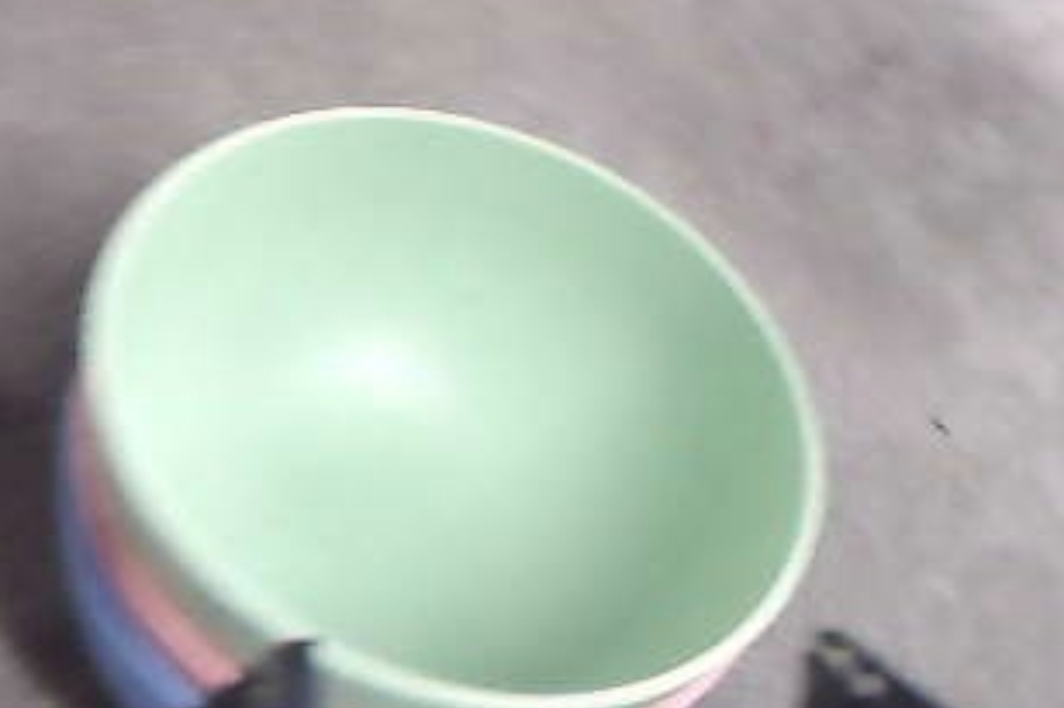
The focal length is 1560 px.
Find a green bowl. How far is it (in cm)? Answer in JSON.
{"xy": [450, 419], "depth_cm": 39.9}
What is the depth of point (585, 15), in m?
0.591
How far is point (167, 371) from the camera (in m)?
0.344
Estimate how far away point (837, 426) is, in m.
0.511
